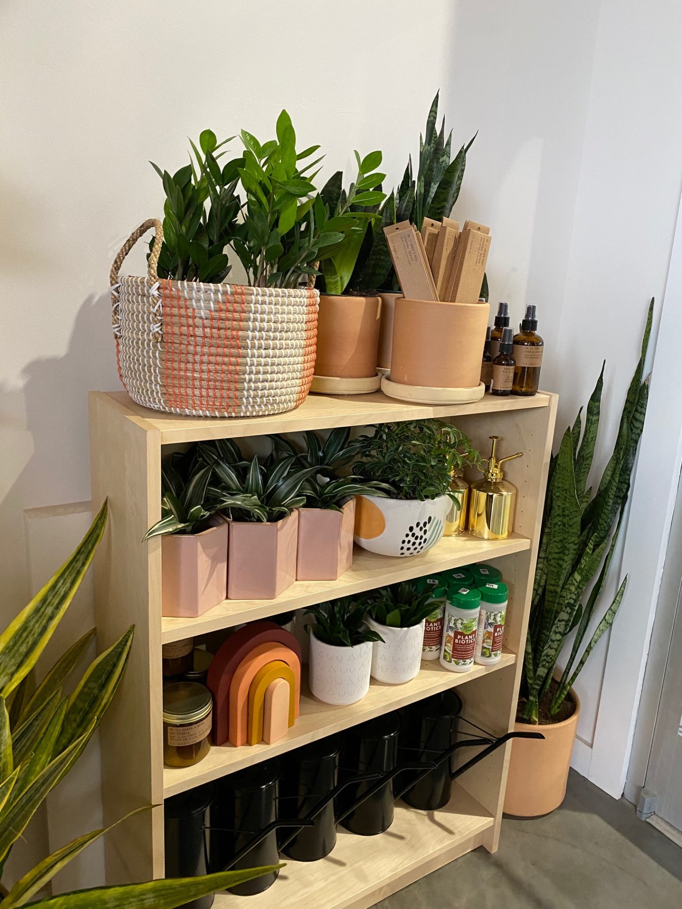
A ruler laid along the orange arch piece at column 246, row 680 would read about 17 cm.
Along its longest axis, the woven basket at column 211, row 341 measures 29 cm.
The estimated depth of the black cylindrical can at column 246, row 822 from the camera is 164 cm.
The breadth of the pink ceramic planter at column 193, row 572 is about 14 cm.
The longest visible dimension of the gold mister bottle at column 493, row 499 is 19 cm.
The gold mister bottle at column 493, row 499 has a width of 9 cm.
